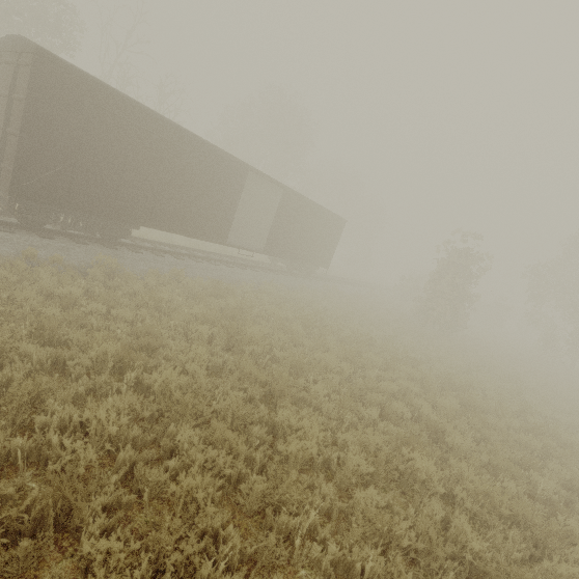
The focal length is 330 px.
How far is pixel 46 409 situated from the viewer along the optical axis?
4.37 m

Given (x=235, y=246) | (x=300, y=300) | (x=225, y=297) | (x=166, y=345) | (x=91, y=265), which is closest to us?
(x=166, y=345)

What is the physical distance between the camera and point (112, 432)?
3967 millimetres

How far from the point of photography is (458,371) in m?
14.0

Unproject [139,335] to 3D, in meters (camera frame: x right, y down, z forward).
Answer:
(-3.20, 1.00, 7.12)

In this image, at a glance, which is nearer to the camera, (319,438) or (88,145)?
(319,438)

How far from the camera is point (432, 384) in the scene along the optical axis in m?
10.2

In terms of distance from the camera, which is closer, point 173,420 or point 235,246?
point 173,420

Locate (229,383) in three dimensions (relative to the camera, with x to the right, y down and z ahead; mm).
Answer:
(-1185, 1882, 6569)

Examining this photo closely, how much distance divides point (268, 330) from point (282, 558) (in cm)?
679

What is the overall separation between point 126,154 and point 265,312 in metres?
7.16

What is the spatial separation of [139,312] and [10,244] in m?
4.45

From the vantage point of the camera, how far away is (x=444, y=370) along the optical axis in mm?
13202

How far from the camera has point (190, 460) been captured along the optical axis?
4327 millimetres

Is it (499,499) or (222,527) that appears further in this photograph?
(499,499)

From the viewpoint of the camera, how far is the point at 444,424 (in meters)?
7.56

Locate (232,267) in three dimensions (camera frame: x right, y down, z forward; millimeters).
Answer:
(-2902, -1117, 17216)

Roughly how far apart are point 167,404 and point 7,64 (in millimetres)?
10632

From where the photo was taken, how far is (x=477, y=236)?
23.4m

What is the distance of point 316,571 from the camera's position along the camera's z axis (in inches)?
146

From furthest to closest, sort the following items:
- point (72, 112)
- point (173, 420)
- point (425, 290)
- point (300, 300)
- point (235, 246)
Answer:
point (425, 290) > point (300, 300) > point (235, 246) > point (72, 112) > point (173, 420)

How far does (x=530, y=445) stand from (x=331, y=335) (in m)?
6.55
